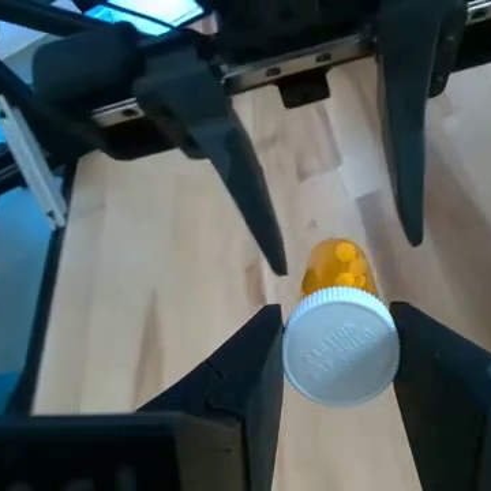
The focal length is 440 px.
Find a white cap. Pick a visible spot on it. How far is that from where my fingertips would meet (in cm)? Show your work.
Where the fingertips would meet: pixel (340, 321), depth ≈ 10.9 cm
White cap: pixel (341, 334), depth ≈ 9.1 cm
Ahead = object depth − fingertip depth = 9.1 − 10.9 = -1.8 cm
Right of the fingertips ≈ -0.2 cm
Down from the fingertips ≈ 0.0 cm
Total distance = √(ahead² + right² + down²) = √((-1.8)² + (-0.2)² + 0.0²) = 1.8 cm
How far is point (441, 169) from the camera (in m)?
0.344
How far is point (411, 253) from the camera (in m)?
0.318
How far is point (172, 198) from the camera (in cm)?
44.7
